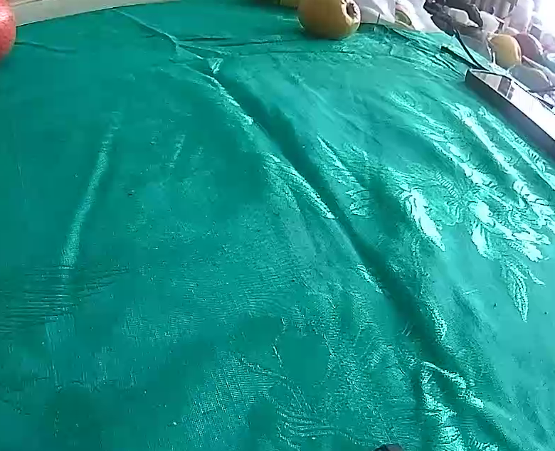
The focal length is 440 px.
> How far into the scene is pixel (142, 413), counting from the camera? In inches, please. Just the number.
4.1
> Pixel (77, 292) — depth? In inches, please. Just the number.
5.0
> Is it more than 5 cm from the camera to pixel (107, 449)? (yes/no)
Yes
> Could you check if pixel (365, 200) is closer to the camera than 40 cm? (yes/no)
Yes
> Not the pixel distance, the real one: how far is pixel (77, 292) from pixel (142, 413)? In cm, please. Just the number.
4.8
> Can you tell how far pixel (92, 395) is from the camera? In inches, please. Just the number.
4.1
